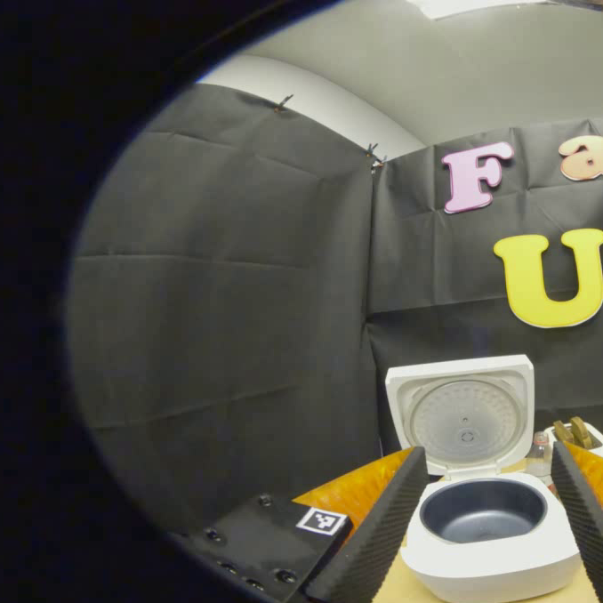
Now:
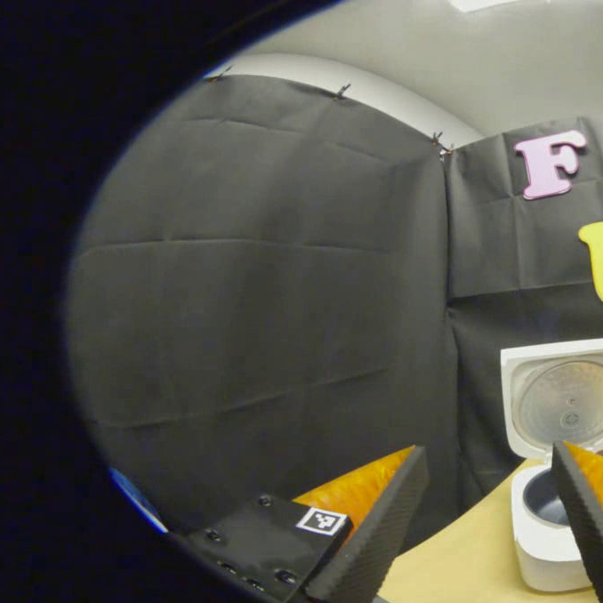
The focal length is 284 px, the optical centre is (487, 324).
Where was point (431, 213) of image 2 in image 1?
[354, 226]
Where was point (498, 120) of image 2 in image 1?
[440, 129]
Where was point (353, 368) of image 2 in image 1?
[271, 383]
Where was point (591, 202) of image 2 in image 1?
[511, 215]
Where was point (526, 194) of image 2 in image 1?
[448, 208]
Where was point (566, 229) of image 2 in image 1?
[484, 243]
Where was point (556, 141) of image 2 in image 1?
[483, 153]
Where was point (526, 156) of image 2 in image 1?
[452, 168]
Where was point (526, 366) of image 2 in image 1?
[413, 385]
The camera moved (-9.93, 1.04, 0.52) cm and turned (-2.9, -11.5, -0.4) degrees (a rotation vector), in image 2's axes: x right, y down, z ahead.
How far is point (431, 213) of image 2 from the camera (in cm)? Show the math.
Match in image 1: (354, 226)
Lens distortion: too large to triangulate
Estimated depth: about 103.9 cm
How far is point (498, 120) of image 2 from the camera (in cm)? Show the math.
Match in image 1: (440, 129)
Lens distortion: too large to triangulate
Estimated depth: about 204.8 cm
